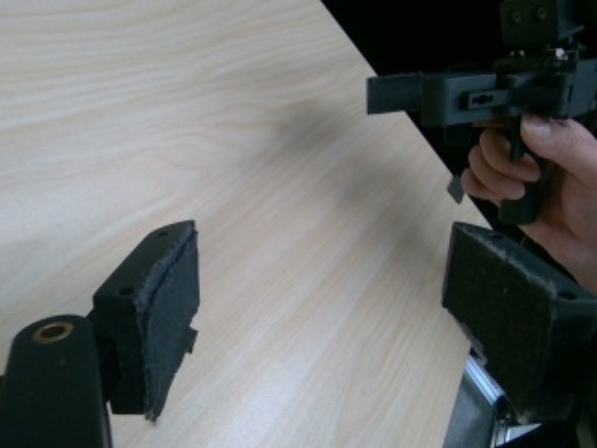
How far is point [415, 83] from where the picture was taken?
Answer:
roughly 0.269 metres
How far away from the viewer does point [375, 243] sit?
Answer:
roughly 0.319 metres
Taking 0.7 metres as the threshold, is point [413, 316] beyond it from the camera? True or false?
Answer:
false
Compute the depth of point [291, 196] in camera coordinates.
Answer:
roughly 0.281 metres
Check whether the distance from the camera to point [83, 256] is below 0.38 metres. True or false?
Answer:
true
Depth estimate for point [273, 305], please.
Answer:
roughly 0.228 metres
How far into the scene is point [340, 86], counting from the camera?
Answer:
roughly 0.399 metres
